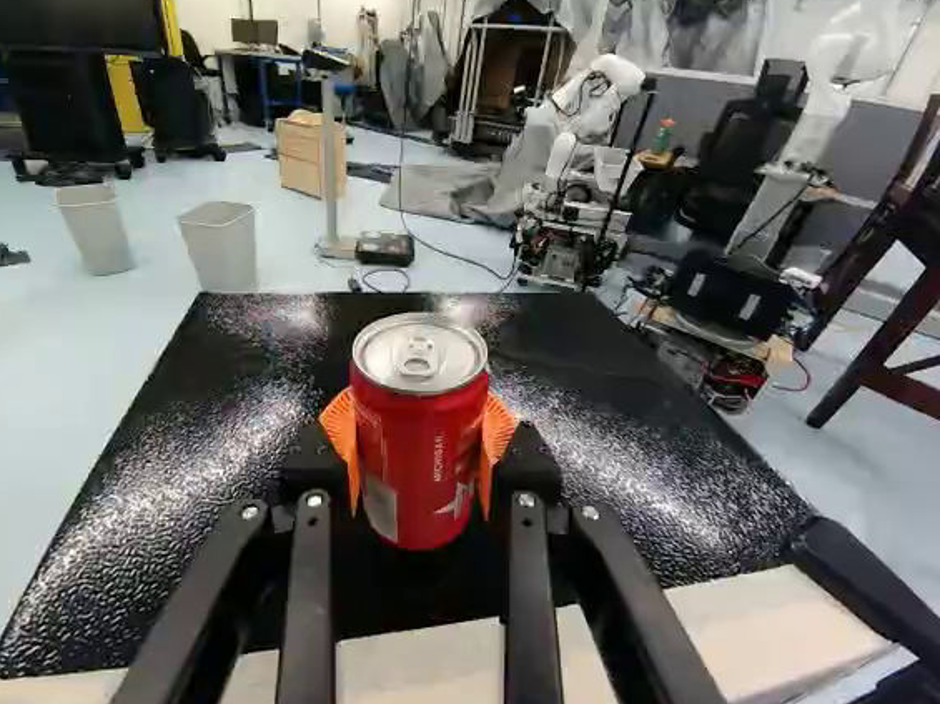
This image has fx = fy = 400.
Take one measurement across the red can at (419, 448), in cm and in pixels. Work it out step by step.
Real span ≈ 11.7 cm
Opposite edges: (419, 313), (419, 548)
Apparent span = 548 − 313 = 235 px
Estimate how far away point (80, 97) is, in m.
2.971
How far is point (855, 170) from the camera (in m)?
2.287
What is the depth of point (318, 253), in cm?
246.2
